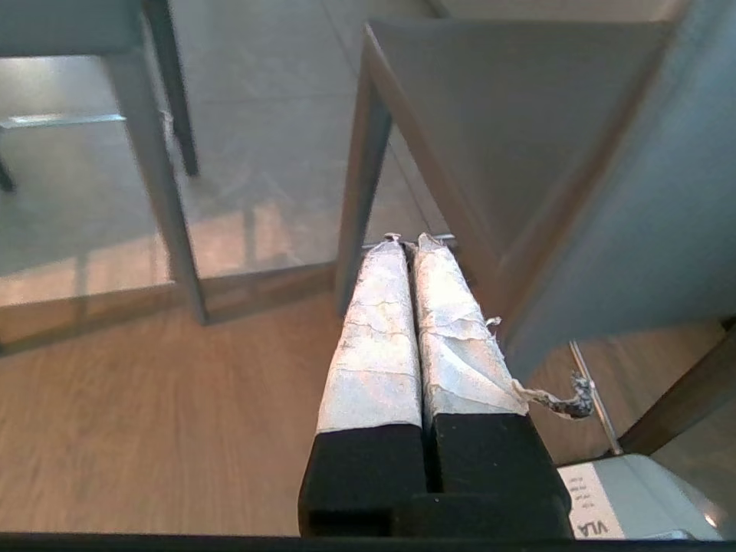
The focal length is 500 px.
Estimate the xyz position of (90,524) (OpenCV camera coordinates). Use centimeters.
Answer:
(-41.5, 37.3, 72.4)

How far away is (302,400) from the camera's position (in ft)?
2.89

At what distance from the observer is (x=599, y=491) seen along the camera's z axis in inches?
22.95

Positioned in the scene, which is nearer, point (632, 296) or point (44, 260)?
point (632, 296)

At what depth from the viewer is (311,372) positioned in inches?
36.02

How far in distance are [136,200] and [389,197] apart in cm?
58.6

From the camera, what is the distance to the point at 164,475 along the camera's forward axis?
77.5cm

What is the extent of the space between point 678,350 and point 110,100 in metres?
1.52

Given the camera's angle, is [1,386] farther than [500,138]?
Yes

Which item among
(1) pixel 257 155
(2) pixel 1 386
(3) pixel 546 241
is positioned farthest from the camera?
(1) pixel 257 155

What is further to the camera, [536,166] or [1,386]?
[1,386]

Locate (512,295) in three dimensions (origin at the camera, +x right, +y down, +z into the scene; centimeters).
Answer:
(9.8, 1.3, 33.5)

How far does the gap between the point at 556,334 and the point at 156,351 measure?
30.09 inches

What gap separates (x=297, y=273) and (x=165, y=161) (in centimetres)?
44.4

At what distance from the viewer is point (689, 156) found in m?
0.23

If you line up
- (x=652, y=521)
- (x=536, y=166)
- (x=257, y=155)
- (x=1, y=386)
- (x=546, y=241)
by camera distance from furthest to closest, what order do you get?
1. (x=257, y=155)
2. (x=1, y=386)
3. (x=652, y=521)
4. (x=536, y=166)
5. (x=546, y=241)

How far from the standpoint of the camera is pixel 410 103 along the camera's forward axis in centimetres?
47.9

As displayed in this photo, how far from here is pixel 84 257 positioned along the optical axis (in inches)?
39.31

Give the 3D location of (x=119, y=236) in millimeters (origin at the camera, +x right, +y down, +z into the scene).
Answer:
(-530, -84, 1045)

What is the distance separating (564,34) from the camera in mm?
575

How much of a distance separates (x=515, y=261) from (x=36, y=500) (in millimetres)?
798

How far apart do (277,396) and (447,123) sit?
59.7 centimetres

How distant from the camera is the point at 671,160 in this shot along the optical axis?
0.743ft
